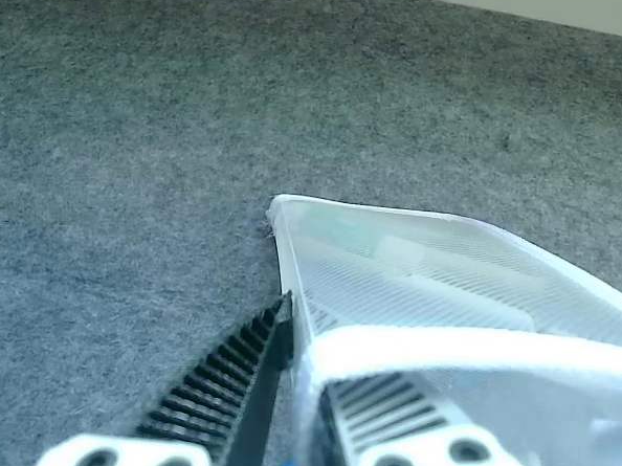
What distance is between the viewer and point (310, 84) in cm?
37.5

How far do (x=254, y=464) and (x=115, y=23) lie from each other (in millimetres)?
390

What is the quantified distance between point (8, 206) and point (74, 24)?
6.82 inches

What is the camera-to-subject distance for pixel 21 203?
296 mm

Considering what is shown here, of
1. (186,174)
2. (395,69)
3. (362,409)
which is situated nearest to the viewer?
(362,409)

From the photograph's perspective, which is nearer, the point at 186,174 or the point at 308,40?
the point at 186,174

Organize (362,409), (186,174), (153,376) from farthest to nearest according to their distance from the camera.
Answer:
(186,174), (153,376), (362,409)

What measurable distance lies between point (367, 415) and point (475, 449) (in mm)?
21

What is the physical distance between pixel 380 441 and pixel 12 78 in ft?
1.250

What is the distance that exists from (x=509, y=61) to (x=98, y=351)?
38.8 centimetres

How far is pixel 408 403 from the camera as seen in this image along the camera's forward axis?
89mm

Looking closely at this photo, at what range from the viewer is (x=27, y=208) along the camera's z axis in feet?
0.969

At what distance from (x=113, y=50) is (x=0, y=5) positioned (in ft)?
0.356

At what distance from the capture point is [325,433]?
0.096 meters

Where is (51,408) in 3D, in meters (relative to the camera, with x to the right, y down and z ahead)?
(-0.131, 0.089, 0.241)

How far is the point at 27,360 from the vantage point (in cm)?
25.1

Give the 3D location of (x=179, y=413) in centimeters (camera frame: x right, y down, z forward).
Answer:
(-2.4, 3.3, 8.7)

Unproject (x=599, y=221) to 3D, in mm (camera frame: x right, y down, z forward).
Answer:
(204, -8, 336)

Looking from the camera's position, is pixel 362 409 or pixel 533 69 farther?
pixel 533 69

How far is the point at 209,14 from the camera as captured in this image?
403mm

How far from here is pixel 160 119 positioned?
1.120ft

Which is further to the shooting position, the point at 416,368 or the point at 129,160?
the point at 129,160

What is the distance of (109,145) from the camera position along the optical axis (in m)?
0.326
